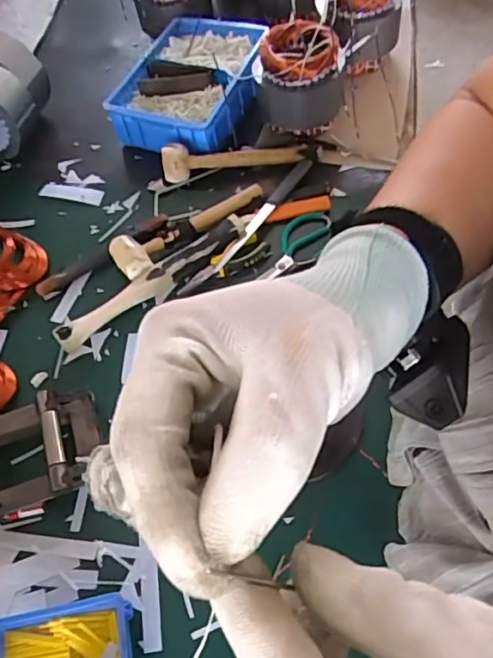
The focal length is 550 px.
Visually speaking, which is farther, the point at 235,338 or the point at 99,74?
the point at 99,74

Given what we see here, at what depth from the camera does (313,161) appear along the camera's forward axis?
964 millimetres

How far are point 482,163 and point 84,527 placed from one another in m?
0.596

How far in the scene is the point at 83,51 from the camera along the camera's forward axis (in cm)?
135.4

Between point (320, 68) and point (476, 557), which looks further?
point (320, 68)

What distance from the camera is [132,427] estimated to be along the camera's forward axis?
0.154 meters

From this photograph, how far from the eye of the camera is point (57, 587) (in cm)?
63.1

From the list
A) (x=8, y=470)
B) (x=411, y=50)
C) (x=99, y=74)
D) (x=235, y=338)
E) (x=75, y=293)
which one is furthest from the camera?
(x=99, y=74)

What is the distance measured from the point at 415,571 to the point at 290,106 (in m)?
0.785

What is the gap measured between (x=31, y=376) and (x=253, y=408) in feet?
2.324

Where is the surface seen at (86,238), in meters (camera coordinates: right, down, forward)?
(-0.274, -0.152, 0.955)

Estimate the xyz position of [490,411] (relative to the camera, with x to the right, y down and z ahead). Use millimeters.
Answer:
(138, 48, 307)

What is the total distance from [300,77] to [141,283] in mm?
432

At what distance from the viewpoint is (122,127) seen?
1.040 meters

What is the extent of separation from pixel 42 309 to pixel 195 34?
0.678 metres

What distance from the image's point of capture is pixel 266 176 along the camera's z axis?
38.43 inches

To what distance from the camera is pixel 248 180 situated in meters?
0.979

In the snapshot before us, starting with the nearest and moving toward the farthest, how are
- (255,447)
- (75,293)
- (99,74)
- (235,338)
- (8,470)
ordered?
(255,447), (235,338), (8,470), (75,293), (99,74)

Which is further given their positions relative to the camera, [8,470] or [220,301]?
[8,470]

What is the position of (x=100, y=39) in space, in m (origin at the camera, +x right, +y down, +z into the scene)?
(-0.351, -0.691, 1.369)

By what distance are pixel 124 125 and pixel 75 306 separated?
0.386m

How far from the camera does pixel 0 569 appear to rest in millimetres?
645

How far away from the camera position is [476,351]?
1.052ft
